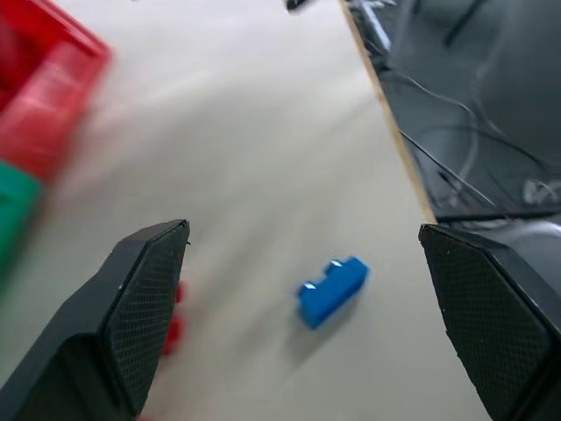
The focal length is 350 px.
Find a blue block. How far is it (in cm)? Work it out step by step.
Position in the image: (331, 290)
Endpoints: (299, 316), (360, 260)
Size in the image = sqrt((360 - 299)^2 + (316 - 260)^2) = 83 px
Physical size ≈ 3.7 cm
Distance = focal length * physical size / size in the image = 350 * 3.7 / 83 = 15.6 cm
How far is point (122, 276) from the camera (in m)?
0.065
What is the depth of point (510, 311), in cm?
6.4
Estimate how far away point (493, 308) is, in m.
0.069
